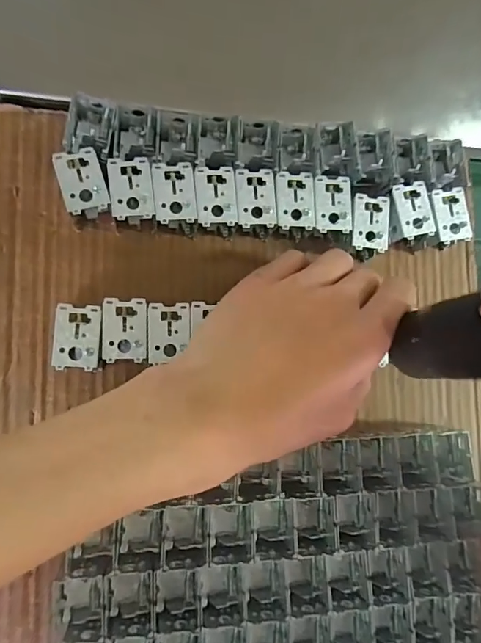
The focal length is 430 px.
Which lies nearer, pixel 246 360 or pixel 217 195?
pixel 246 360

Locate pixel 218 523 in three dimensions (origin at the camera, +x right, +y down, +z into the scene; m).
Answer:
(-0.012, 0.111, 0.238)

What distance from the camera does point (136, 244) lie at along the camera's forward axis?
10.10 inches

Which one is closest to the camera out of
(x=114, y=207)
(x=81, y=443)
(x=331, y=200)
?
(x=81, y=443)

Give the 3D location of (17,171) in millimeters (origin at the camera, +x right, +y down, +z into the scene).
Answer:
(-127, -86, 247)

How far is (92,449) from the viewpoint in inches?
6.71

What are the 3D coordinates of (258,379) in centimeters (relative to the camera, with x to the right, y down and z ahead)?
(0.8, 2.5, 19.0)

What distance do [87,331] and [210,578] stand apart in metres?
0.146

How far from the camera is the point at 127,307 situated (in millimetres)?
225

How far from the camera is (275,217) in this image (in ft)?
0.805

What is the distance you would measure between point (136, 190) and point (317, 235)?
114mm

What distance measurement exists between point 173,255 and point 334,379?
0.124 metres

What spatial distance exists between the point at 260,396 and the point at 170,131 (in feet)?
0.526

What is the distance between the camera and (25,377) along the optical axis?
0.237 meters

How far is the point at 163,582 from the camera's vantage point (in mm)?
228

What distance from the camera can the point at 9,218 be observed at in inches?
9.55

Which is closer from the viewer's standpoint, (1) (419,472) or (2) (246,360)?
(2) (246,360)

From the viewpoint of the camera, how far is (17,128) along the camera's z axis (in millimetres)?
248

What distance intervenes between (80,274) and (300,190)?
0.444ft

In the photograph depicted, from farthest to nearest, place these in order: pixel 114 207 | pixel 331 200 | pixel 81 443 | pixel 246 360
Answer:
pixel 331 200 → pixel 114 207 → pixel 246 360 → pixel 81 443

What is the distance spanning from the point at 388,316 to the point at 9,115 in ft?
0.774

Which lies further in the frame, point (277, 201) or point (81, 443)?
point (277, 201)

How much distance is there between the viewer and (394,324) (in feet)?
0.660
